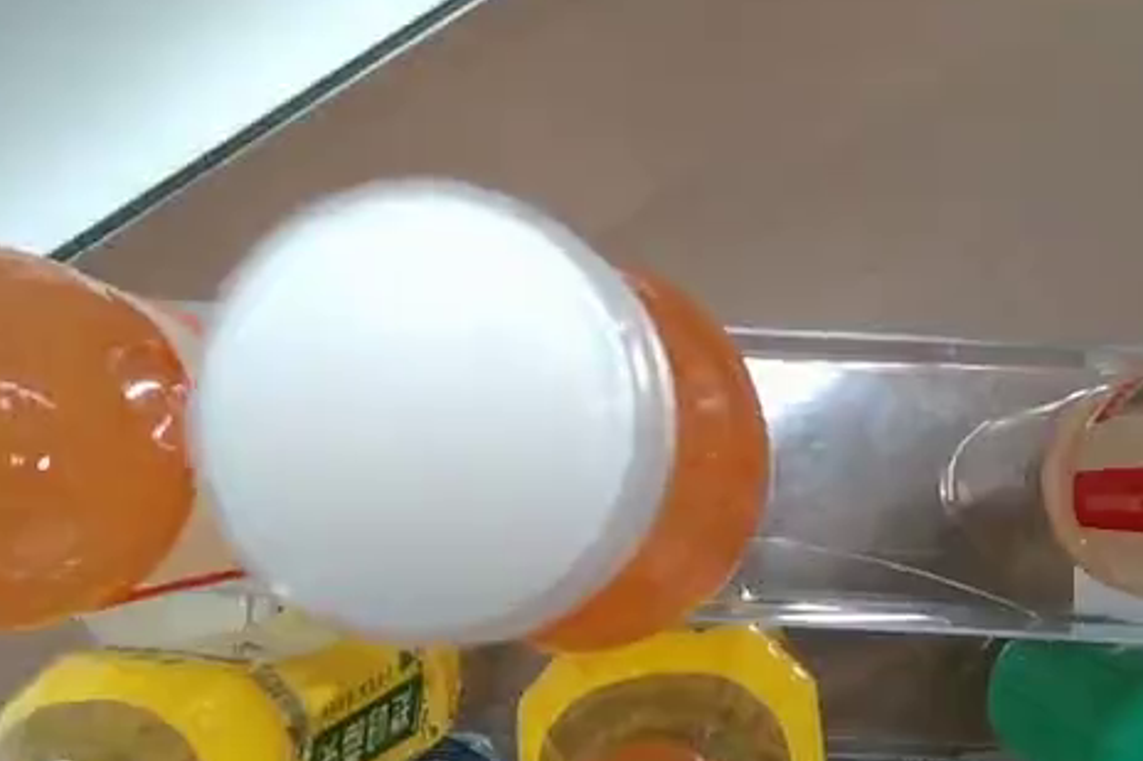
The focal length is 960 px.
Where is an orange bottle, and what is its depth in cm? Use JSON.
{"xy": [55, 382], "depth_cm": 14.2}
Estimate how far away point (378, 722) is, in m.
0.275
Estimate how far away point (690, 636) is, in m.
0.183
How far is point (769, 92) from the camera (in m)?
0.456
